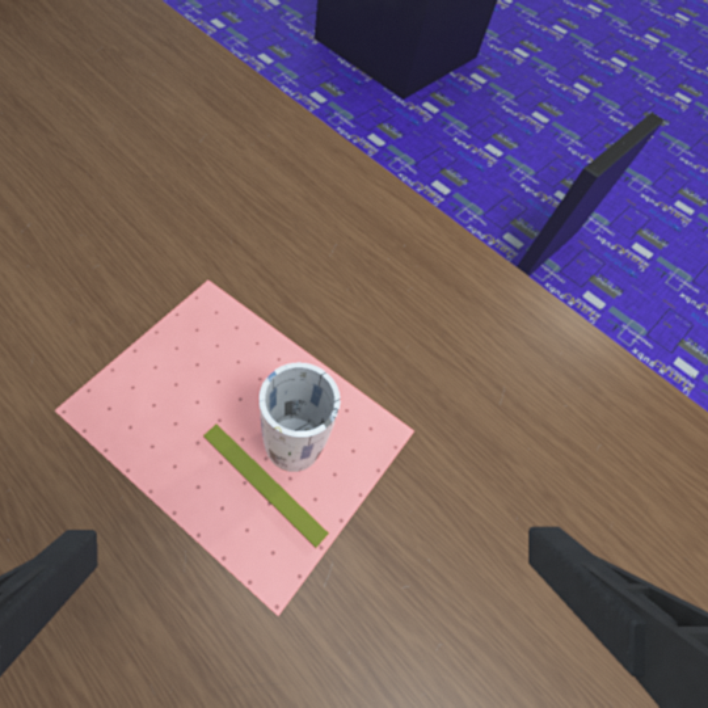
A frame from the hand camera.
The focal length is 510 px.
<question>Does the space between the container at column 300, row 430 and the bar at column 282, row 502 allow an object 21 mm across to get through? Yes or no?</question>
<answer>no</answer>
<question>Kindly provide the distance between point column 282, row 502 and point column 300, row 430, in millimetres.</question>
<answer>72</answer>
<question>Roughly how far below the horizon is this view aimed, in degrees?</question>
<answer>59</answer>
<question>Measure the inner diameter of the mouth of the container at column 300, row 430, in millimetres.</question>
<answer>56</answer>
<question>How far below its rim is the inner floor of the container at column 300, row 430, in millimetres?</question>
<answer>104</answer>
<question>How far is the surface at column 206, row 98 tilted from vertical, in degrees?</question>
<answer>90</answer>
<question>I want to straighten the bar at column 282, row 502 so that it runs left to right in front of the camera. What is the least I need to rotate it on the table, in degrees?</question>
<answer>40</answer>
